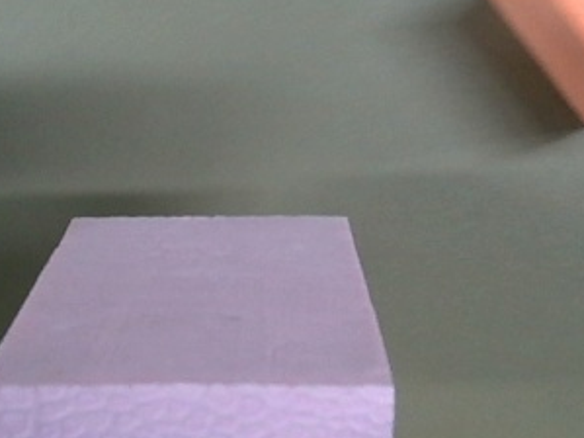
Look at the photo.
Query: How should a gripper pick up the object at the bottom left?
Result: Grip it gently on two opposite sides so that it doesn't get dented.
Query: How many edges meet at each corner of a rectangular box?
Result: Three edges meet at each corner of a rectangular box.
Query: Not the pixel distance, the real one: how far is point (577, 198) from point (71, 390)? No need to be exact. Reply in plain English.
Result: 201 mm or so.
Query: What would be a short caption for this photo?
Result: Two colored blocks on a grey-green surface
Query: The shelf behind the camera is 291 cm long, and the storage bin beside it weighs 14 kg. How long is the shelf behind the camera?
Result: The shelf is 291 cm long.
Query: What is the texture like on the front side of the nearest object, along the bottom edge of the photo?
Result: Bumpy, with a pebbled pattern
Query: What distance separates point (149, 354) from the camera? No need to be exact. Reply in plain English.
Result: About 116 mm from the camera.
